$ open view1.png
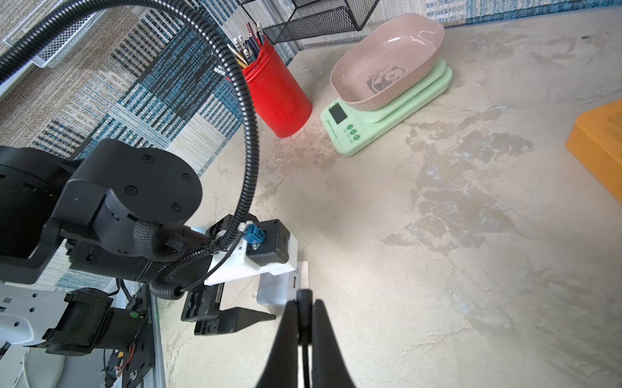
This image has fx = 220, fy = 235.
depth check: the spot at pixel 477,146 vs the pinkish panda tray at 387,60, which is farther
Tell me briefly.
Looks like the pinkish panda tray at 387,60.
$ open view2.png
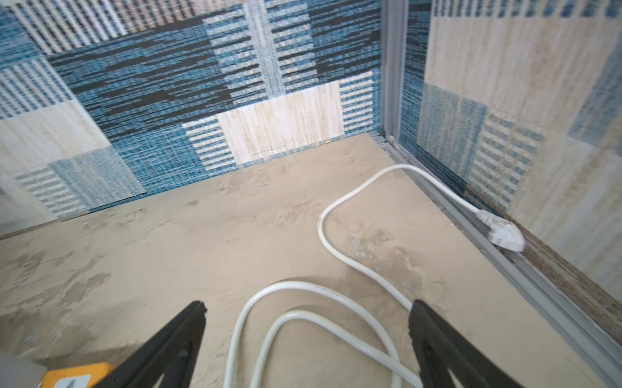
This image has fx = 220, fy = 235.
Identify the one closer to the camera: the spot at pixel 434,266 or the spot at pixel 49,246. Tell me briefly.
The spot at pixel 434,266, it seems.
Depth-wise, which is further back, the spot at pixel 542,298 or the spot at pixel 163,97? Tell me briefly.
The spot at pixel 163,97, it's more distant.
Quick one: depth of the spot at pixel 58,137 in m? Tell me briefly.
About 0.41 meters from the camera.
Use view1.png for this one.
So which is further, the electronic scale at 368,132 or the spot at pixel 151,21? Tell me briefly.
That would be the spot at pixel 151,21.
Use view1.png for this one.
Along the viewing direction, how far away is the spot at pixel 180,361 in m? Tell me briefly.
0.35 meters from the camera.
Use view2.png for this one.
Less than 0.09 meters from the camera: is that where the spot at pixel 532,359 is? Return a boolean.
false
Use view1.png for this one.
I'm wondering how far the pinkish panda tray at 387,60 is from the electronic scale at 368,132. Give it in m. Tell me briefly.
0.13 meters
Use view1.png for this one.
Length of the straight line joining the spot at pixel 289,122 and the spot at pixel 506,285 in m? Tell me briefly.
Estimated: 0.41 meters.
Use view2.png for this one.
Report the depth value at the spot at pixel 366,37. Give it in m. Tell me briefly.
0.41 meters or so.
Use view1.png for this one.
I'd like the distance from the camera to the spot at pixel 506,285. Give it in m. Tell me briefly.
Around 0.18 meters.
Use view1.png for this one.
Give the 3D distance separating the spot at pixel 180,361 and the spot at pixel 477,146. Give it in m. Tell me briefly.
It's about 0.51 meters.
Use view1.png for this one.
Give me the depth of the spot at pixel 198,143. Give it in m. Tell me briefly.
Estimated at 0.69 meters.
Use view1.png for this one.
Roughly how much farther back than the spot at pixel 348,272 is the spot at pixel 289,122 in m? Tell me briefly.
0.20 meters behind.
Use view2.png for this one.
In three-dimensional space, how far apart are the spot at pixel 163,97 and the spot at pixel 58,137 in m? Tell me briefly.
Looks like 0.21 meters.
